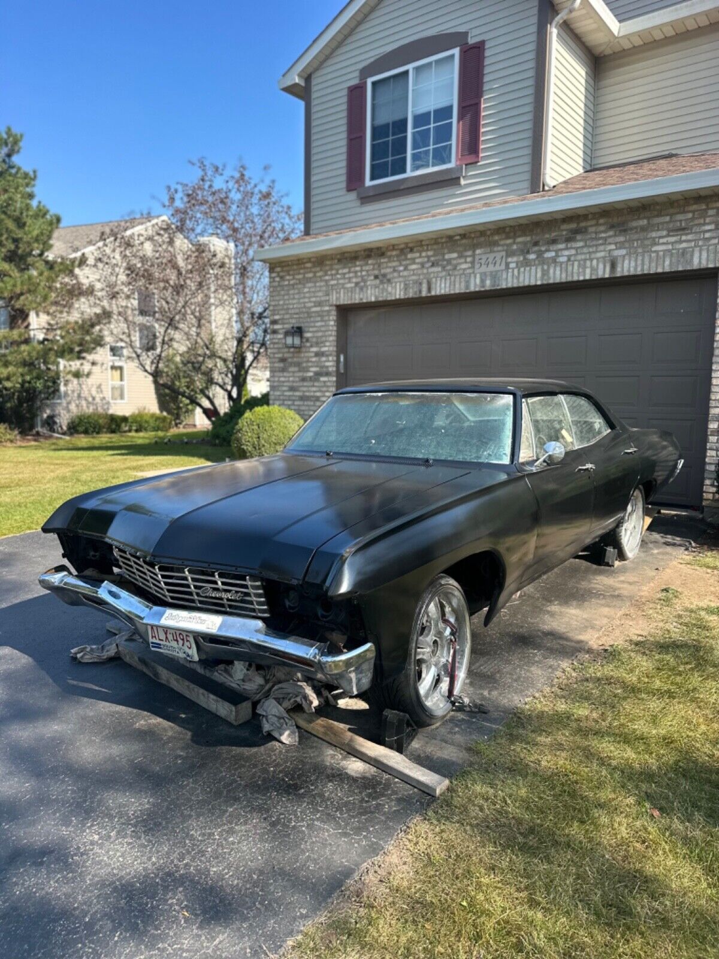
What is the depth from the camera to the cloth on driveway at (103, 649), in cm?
382.4
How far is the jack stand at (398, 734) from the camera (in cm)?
277.1
